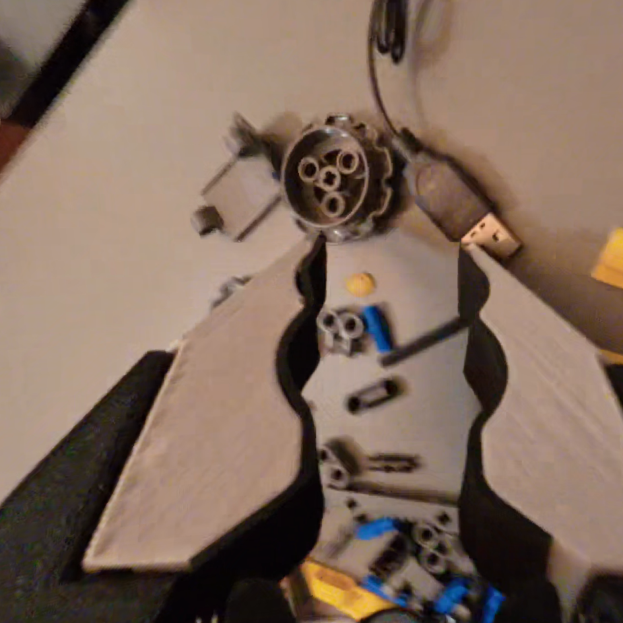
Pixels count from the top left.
Between the blue pin at [375, 325] and the surface at [193, 319], which is nearer the lens? Tell me briefly.
Closer: the blue pin at [375, 325]
What's the distance from my viewpoint to the small yellow round stud at [360, 282] (inches)? A rough figure will do. Tell me briefly.
It's roughly 7 inches from the lens.
Depth of the surface at [456, 432] from the viewer (inches)? A rough figure will do. Tell me briefly.
6 inches or so.
Need the closer of the surface at [481, 237] and the surface at [14, 124] to the camera. Tell me briefly.
Going with the surface at [481, 237].
How far into the scene is the grey toothed wheel at [334, 179], counting from the camera (inches)? A rough figure will do. Tell me briefly.
6 inches.
Tell which is farther away: the surface at [533, 470] or the surface at [122, 206]. Tell me briefly.
That would be the surface at [122, 206].
